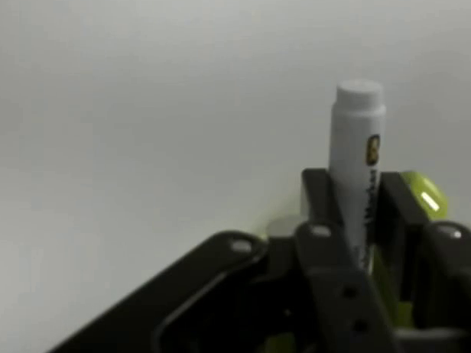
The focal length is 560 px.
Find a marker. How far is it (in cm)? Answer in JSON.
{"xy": [358, 108], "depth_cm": 15.6}
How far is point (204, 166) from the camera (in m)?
0.266
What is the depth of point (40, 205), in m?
0.254
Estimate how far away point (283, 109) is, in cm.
27.3
